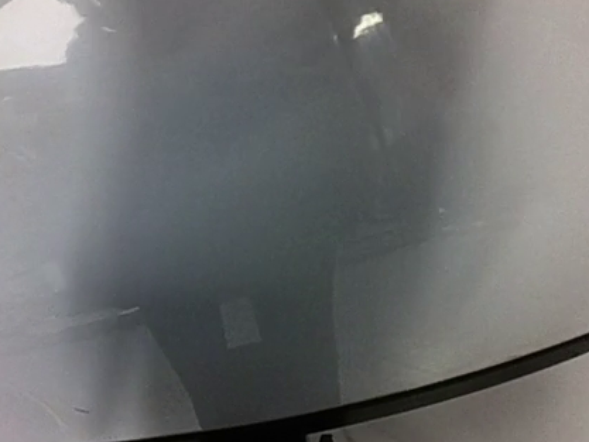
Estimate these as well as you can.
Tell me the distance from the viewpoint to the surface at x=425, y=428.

3.9 in

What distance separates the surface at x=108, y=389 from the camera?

3.7 in

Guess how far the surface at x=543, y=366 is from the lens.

4.1 in

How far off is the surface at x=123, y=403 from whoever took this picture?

3.7 in

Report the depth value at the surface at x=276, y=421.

3.9 in

